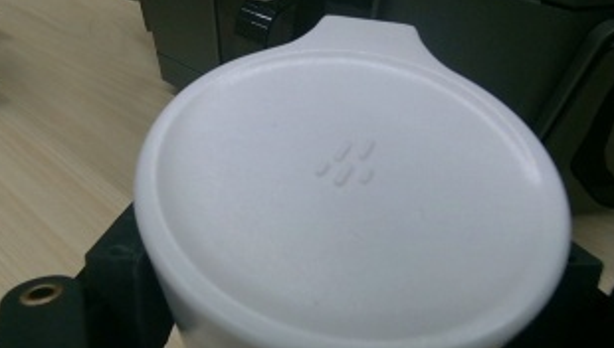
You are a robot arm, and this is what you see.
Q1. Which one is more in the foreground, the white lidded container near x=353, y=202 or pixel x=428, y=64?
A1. the white lidded container near x=353, y=202

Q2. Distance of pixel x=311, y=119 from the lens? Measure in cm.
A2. 7.6 cm

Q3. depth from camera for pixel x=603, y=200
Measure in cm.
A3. 17.2 cm

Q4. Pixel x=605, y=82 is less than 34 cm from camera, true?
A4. yes

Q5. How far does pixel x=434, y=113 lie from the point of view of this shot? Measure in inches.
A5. 3.1 in

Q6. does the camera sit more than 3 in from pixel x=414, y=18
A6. yes

